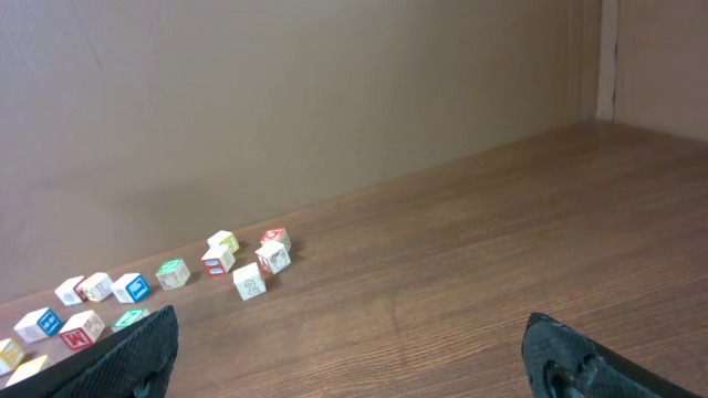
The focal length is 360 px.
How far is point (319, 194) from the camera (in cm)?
63.3
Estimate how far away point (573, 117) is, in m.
0.65
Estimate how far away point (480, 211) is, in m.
0.47
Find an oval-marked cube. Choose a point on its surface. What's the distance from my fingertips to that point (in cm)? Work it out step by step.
Where the fingertips would meet: pixel (349, 329), depth ≈ 9.5 cm
Oval-marked cube: pixel (217, 259), depth ≈ 49.9 cm
Forward = object depth − fingertip depth = 49.9 − 9.5 = 40.4 cm
Right of the fingertips ≈ -18.5 cm
Down from the fingertips ≈ 5.0 cm
Distance = √(forward² + right² + down²) = √(40.4² + (-18.5)² + 5.0²) = 44.7 cm
